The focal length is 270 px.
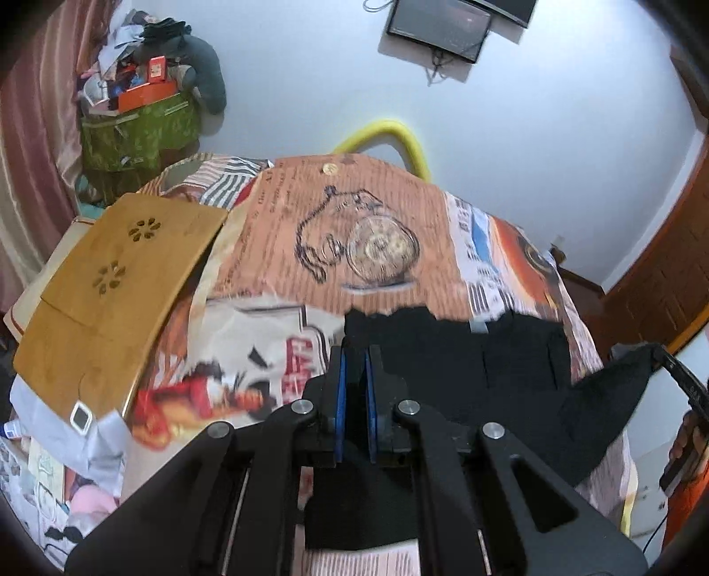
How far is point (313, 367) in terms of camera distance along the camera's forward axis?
1.075ft

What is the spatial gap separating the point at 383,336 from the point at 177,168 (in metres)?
0.761

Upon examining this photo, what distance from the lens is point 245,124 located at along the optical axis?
1.116 m

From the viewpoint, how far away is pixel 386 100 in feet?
3.314

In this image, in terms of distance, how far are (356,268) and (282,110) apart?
1064 mm

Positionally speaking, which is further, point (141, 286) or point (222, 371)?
point (141, 286)

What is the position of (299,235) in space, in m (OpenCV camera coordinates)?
(-0.095, -0.088, 0.455)

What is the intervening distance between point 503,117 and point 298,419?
141.8 centimetres

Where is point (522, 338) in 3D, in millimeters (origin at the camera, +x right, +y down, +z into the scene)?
(249, 77, 346)

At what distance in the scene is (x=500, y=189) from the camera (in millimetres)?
1255

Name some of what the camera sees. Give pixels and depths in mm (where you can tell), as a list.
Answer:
- wooden lap tray (111, 284)
- printed bedspread (355, 231): 485 mm
- small black garment (500, 368): 312 mm

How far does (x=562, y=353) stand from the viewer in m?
0.324

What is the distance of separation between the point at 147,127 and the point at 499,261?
1314 millimetres

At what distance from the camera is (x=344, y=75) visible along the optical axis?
0.932 m

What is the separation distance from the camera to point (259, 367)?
1.013ft

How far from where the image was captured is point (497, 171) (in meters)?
1.183

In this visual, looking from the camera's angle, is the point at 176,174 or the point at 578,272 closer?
the point at 176,174

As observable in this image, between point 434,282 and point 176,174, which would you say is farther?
point 176,174
